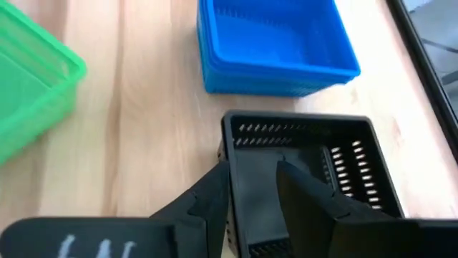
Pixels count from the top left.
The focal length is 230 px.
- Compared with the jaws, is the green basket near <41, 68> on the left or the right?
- Left
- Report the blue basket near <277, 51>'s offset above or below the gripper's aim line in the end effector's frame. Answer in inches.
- Up: 2 inches
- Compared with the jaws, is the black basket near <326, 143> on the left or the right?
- Right
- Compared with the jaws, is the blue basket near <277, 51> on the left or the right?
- Right
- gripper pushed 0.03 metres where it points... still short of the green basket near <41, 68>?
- Yes
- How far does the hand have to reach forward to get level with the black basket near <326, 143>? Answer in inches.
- 5 inches
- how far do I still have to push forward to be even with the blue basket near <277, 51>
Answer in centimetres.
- 20 centimetres
